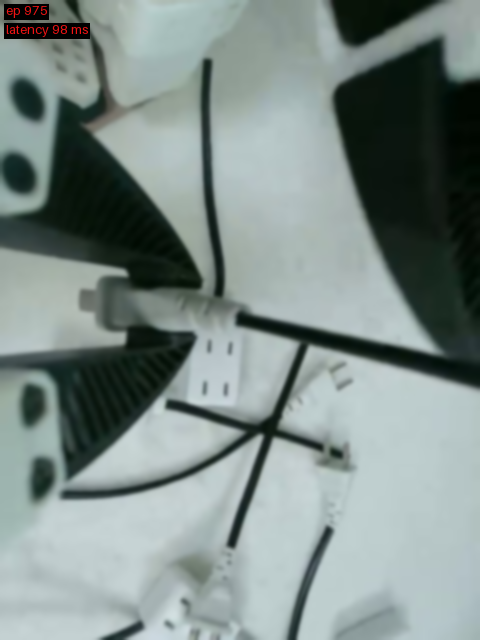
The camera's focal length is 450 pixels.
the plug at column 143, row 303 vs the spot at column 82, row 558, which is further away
the spot at column 82, row 558
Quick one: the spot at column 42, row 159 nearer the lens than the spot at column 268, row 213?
yes
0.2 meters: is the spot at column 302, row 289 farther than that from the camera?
yes
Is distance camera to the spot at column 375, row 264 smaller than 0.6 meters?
yes
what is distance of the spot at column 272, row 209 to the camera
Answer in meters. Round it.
0.27 meters
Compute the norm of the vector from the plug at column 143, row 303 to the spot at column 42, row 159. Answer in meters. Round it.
0.06 meters
